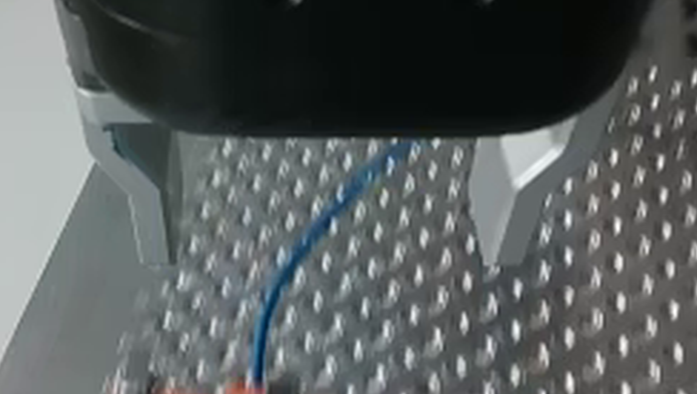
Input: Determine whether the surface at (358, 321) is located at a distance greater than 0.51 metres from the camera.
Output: No.
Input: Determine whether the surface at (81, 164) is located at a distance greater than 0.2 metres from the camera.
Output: Yes.
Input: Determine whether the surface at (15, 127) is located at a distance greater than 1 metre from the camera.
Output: No.
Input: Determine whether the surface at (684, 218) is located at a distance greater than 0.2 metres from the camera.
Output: Yes.
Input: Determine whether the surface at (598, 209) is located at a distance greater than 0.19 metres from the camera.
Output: Yes.
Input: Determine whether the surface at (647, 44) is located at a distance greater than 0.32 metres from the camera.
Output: Yes.
